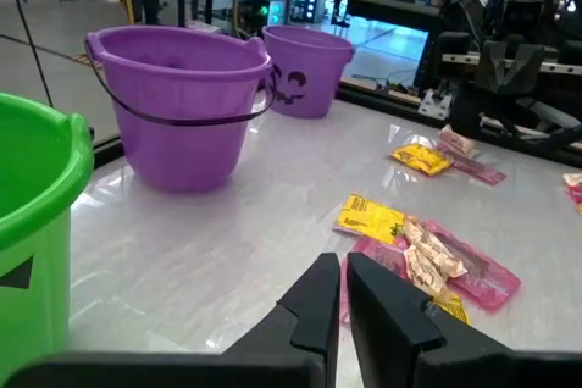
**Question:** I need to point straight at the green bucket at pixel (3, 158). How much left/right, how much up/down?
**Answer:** 7.4 inches to the left / 0.2 inches up

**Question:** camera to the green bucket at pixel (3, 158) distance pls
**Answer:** 9.0 inches

